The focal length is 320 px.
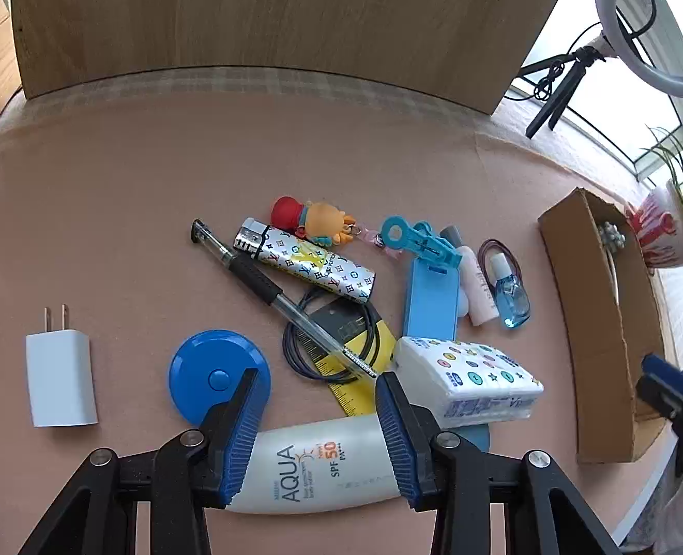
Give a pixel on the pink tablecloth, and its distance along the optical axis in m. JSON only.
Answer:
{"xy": [112, 209], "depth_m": 0.158}

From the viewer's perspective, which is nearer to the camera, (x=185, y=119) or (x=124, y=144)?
(x=124, y=144)

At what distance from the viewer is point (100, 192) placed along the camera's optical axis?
0.520 ft

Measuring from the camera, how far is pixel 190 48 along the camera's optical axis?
0.684ft

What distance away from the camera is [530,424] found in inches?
7.78

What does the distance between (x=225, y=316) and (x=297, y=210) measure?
0.073 meters

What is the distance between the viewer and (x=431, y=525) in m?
0.148

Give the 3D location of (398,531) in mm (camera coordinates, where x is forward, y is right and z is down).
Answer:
(142, 37, 148)

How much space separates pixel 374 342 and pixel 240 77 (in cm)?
24.9

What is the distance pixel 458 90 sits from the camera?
0.317m

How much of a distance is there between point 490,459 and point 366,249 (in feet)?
0.497

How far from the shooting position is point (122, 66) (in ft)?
0.635

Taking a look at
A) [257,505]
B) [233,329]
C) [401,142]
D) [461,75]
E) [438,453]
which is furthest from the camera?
[461,75]

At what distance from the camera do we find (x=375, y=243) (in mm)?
207

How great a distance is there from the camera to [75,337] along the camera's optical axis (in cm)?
11.1

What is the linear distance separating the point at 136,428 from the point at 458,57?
42.6 centimetres

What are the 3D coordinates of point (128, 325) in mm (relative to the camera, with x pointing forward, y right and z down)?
(139, -112, 24)

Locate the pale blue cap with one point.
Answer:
[476,437]

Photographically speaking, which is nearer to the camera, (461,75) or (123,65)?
(123,65)
